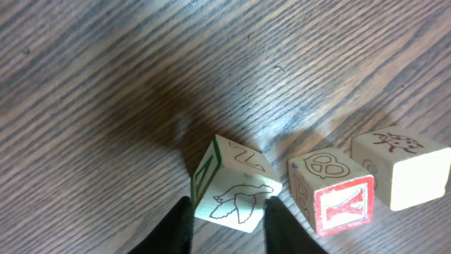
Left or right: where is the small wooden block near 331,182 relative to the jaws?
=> Right.
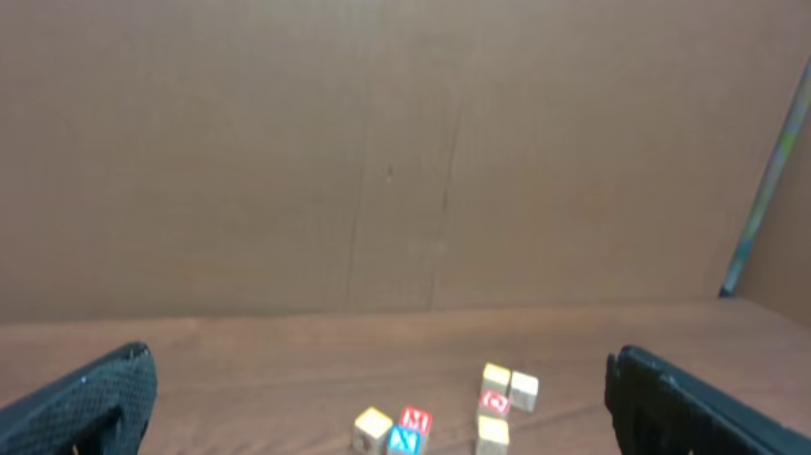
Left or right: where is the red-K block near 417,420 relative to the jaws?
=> Right.
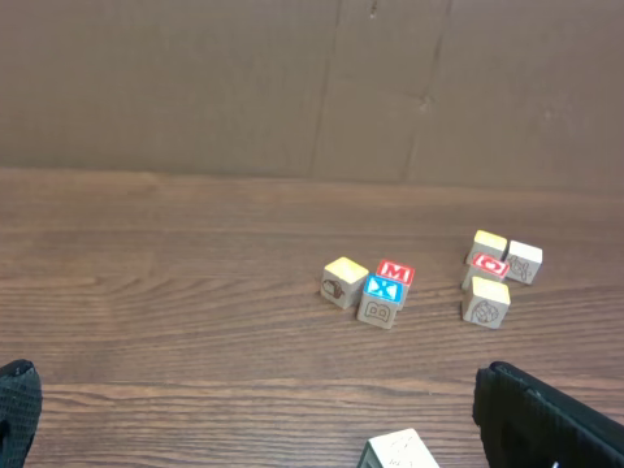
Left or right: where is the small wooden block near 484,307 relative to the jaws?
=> Right.
